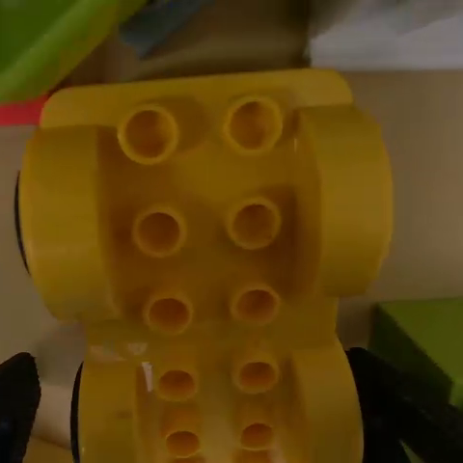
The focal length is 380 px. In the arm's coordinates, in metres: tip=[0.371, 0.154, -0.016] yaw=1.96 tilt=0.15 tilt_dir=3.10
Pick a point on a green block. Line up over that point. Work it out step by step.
Green block: pixel (441, 338)
Spot straight below the gripper: (190, 371)
Offset right in the image ≈ 0.054 m
Offset up in the image ≈ 0.015 m
Image right, in the arm's axes = (cos(yaw), sin(yaw)) = (cos(1.96), sin(1.96)) = (-0.379, 0.925)
Image up, in the arm's axes = (-sin(yaw), cos(yaw)) = (-0.925, -0.379)
Move = offset right × image right + offset up × image up = 0.054 × (-0.379, 0.925) + 0.015 × (-0.925, -0.379) = (-0.034, 0.044) m
Goal = tip + move = (0.371, 0.154) + (-0.034, 0.044) = (0.337, 0.198) m
Length of the move = √((-0.034)² + 0.044²) = 0.056 m
Lined up already (within 0.02 m)? 0.056 ≥ 0.02, so no
